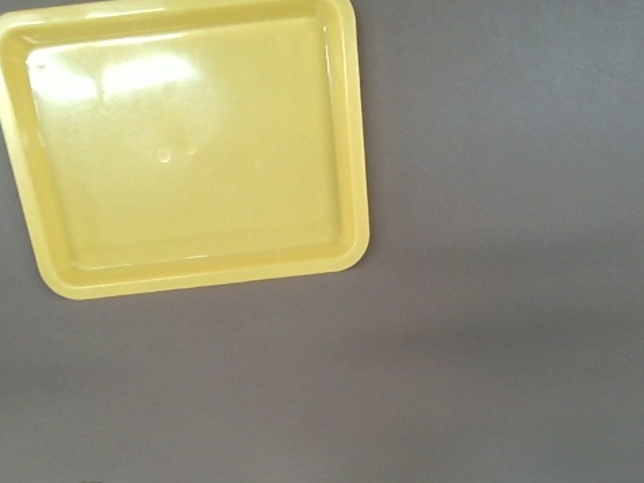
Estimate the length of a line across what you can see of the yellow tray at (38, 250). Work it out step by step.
Actual size ≈ 33.7 cm
Opposite edges: (9, 160), (361, 121)
Apparent size = √((361 - 9)² + (160 - 121)²) = 354 px
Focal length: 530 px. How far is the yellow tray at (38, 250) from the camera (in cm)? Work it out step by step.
Distance from the camera = focal length × actual size / apparent size = 530 × 33.7 / 354 = 50.5 cm
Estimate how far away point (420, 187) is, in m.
0.538
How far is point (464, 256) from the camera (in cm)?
56.0
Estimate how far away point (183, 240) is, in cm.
54.7
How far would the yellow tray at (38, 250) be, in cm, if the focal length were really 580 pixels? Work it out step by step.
Distance from the camera = focal length × actual size / apparent size = 580 × 33.7 / 354 = 55.2 cm
